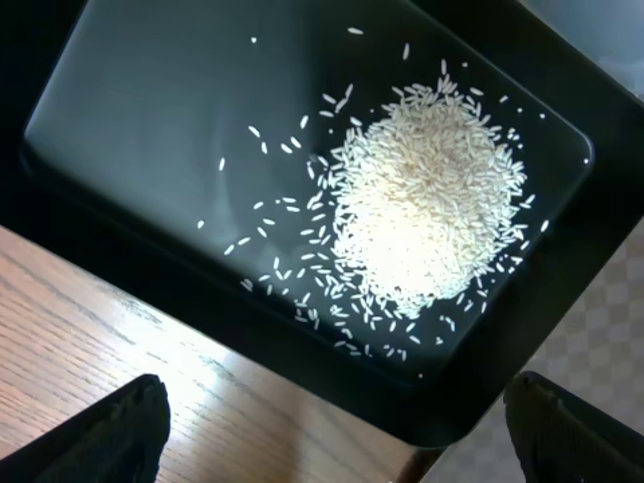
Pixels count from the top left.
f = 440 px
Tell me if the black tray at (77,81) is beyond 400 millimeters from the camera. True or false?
false
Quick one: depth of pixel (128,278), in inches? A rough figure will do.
around 8 inches
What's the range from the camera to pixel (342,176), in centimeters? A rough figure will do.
around 22 centimeters
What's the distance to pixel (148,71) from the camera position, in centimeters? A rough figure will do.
around 20 centimeters
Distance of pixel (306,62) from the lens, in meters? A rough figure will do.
around 0.20 meters
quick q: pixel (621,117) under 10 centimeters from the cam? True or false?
false
